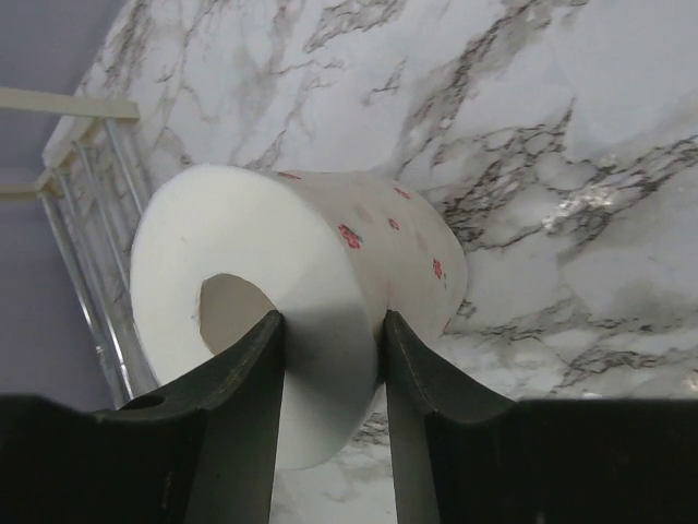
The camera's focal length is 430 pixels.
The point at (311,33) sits 26 centimeters from the camera.
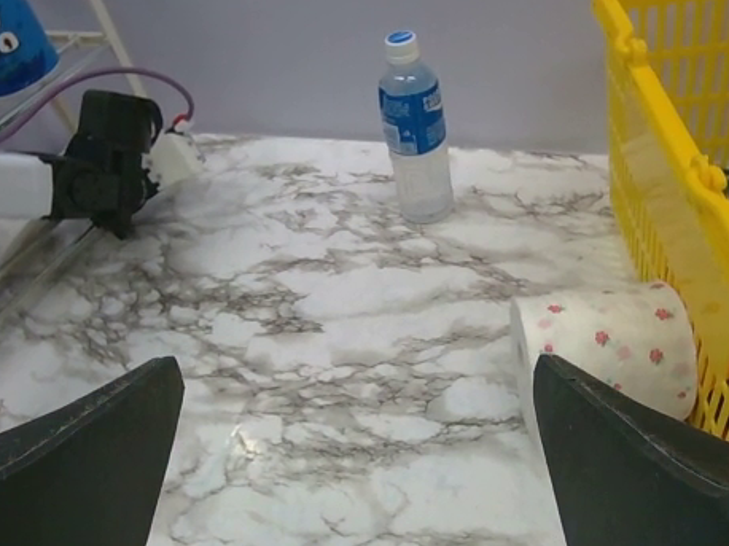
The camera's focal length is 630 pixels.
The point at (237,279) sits 71 centimeters from the camera.
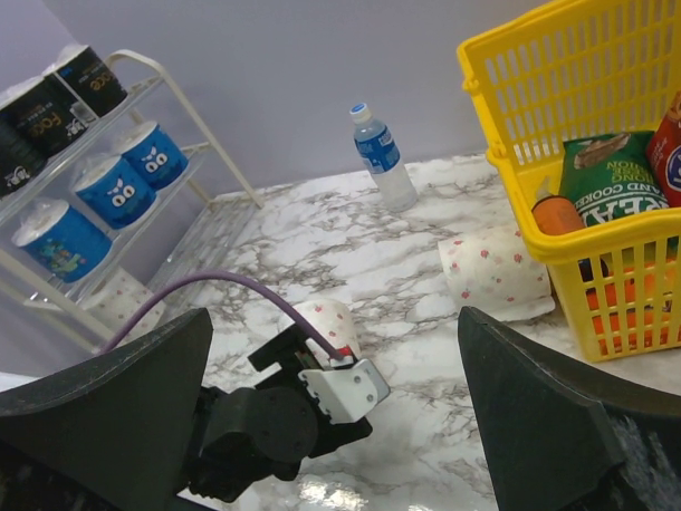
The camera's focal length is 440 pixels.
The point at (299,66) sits 85 centimeters from the camera.
